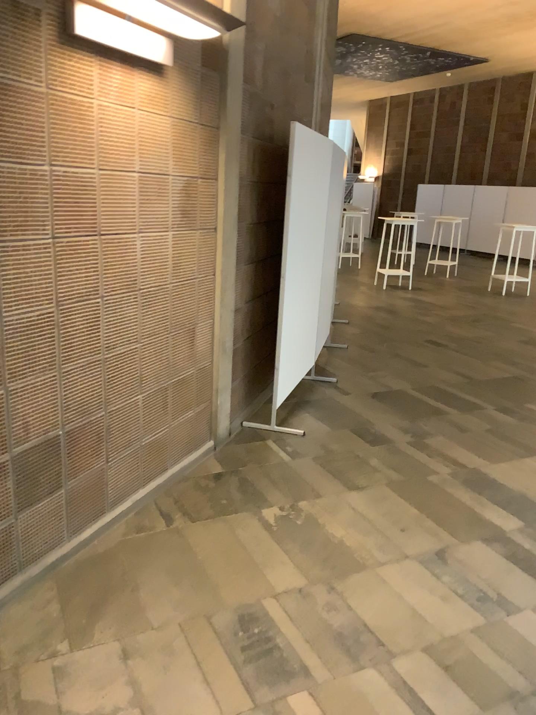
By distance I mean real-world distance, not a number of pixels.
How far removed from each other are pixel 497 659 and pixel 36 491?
1785mm

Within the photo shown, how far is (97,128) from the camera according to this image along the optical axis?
228 centimetres

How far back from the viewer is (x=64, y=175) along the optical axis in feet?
7.09

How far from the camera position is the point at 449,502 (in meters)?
3.11

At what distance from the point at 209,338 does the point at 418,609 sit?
5.89 ft

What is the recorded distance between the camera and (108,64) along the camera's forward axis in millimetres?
2279

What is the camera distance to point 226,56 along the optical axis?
10.1ft

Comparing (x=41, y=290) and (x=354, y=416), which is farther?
(x=354, y=416)

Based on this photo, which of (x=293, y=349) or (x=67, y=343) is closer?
(x=67, y=343)

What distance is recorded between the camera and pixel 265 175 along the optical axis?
4035mm

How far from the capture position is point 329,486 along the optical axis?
3.25 metres

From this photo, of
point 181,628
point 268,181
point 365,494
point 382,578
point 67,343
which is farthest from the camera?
point 268,181

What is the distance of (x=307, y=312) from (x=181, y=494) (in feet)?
6.66

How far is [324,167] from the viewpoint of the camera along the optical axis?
422cm

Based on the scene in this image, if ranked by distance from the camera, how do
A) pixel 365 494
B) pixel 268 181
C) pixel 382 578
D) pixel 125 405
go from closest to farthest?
pixel 382 578 < pixel 125 405 < pixel 365 494 < pixel 268 181

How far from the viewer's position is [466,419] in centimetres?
434

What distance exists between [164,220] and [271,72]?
165 cm

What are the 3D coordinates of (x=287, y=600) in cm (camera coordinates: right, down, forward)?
(7, 96, 231)

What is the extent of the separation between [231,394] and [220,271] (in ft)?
2.80

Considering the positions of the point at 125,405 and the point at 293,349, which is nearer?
the point at 125,405

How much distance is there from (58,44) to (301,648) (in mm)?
2256

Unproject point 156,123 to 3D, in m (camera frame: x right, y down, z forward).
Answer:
(-0.50, -1.02, 2.61)

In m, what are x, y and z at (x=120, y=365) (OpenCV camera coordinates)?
(-0.67, 0.05, 2.65)
